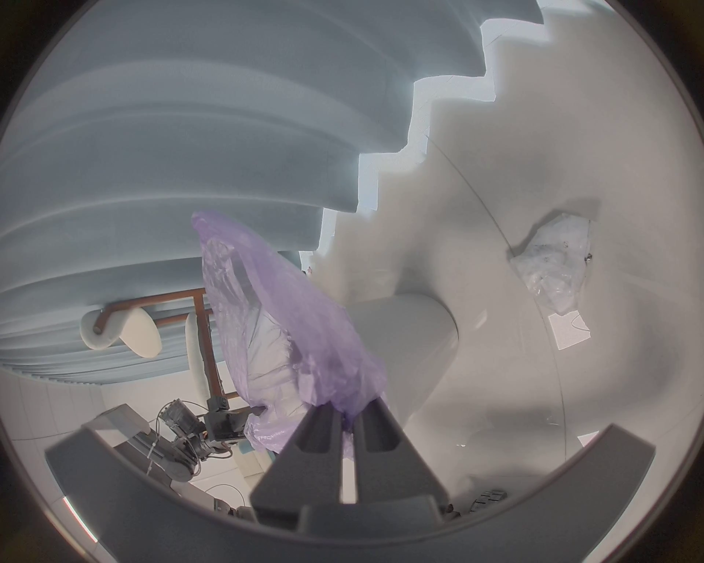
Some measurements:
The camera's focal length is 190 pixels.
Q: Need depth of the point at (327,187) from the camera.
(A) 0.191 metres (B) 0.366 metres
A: B
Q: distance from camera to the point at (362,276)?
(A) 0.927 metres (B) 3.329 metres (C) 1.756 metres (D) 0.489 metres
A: D
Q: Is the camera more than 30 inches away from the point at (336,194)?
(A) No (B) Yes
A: A
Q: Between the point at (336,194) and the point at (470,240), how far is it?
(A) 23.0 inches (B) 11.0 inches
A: B
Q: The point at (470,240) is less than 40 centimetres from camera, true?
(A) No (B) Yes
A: B
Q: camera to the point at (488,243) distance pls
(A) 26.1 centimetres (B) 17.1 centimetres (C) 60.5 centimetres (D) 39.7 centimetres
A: A
